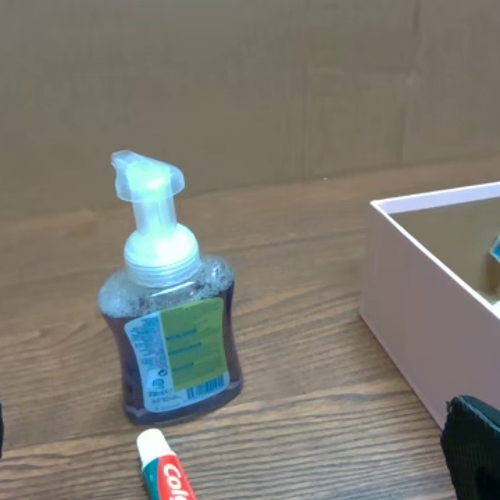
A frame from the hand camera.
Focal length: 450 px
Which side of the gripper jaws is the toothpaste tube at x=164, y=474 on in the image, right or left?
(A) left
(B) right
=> (A)
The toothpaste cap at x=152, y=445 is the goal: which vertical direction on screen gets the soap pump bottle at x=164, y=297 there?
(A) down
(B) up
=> (A)
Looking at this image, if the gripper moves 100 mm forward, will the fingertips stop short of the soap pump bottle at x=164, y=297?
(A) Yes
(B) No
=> (A)
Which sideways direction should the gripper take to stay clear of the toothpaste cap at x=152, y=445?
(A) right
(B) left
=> (A)
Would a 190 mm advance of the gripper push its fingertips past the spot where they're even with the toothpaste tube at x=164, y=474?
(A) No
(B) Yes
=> (B)
